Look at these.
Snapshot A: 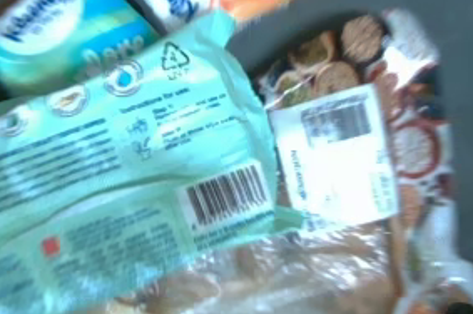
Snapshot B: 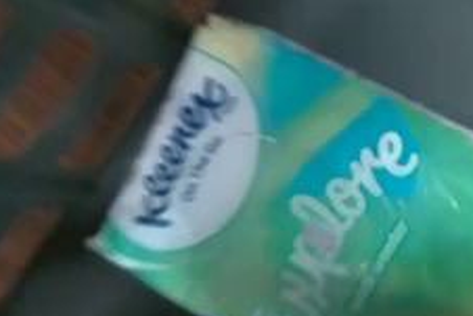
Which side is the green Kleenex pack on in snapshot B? Right.
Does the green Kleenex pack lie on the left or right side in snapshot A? Left.
